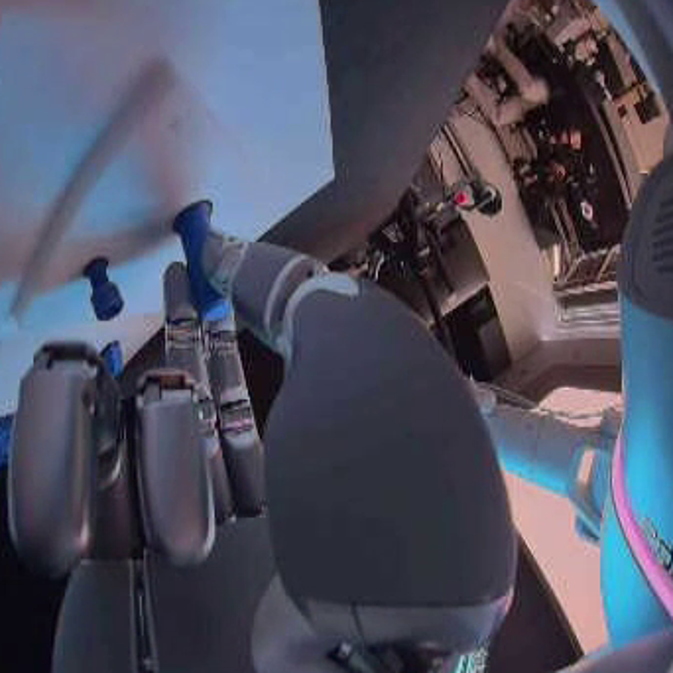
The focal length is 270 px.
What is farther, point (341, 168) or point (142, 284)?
point (341, 168)

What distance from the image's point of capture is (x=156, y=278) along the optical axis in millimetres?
138

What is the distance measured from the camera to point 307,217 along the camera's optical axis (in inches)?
10.35

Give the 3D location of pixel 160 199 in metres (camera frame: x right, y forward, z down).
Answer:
(-0.070, 0.088, -0.048)

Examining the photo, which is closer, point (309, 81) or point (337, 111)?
point (309, 81)

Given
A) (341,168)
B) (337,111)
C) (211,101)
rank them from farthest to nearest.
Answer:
(341,168) → (337,111) → (211,101)

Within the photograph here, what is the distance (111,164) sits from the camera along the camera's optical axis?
57 millimetres

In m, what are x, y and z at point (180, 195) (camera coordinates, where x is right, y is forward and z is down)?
(-0.066, 0.097, -0.052)

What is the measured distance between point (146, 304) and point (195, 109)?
131mm

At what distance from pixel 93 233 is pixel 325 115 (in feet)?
0.405

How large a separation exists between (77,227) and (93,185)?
16mm

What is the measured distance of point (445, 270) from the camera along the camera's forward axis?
1.382 meters

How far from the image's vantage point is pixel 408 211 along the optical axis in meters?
0.587

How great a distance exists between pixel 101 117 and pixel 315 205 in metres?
0.215

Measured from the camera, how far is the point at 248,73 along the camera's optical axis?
75 millimetres

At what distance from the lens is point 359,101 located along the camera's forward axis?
0.138 meters

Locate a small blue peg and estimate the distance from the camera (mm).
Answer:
(101, 292), 80 mm

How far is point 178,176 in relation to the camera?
87mm

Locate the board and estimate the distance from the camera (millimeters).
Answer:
[111,107], 46 millimeters
